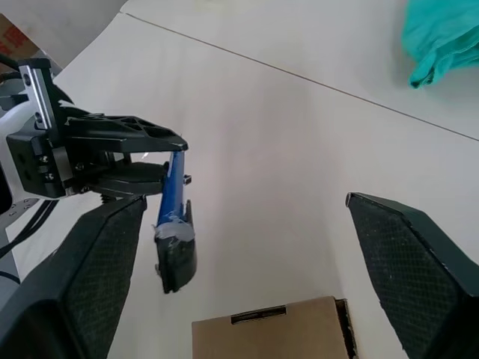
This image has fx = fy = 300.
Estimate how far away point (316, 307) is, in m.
0.156
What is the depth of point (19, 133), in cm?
15.9
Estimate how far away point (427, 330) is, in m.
0.063
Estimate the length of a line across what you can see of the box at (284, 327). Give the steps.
True size ≈ 9.1 cm
Edges: (192, 327), (351, 327)
Size in pixels = 351 - 192 = 159 px
